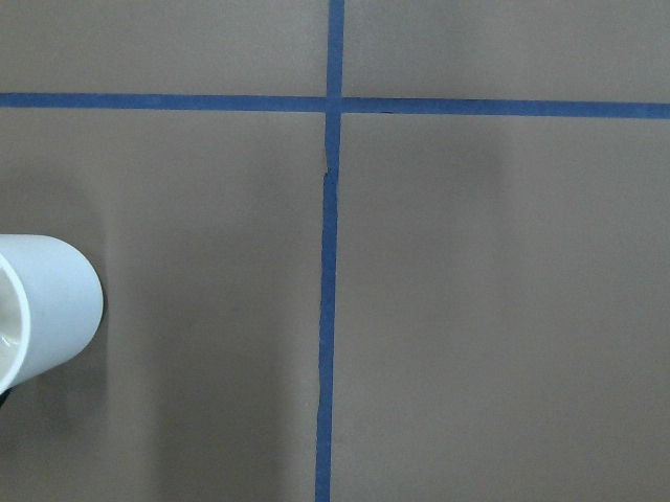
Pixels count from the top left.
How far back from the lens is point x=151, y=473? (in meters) ~0.331 meters
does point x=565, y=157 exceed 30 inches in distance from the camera no
